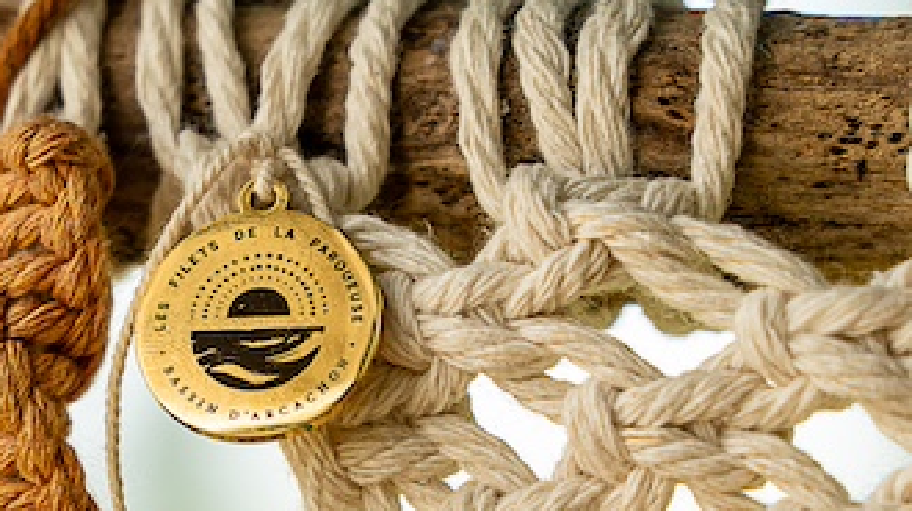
- point-to-point distance the gold medallion tag @ <258, 321>–pixel <45, 117>: 35 millimetres.
- the gold medallion tag @ <258, 321> depth estimate: 353 millimetres.
- pixel <291, 37> distance from pixel <335, 501>: 50 millimetres.
- measured depth of pixel <335, 501>: 357 millimetres.
- pixel <291, 37> range from camera: 369 millimetres.
- pixel <45, 117> z-depth: 369 millimetres.
- distance camera to pixel <905, 45>: 358 millimetres.
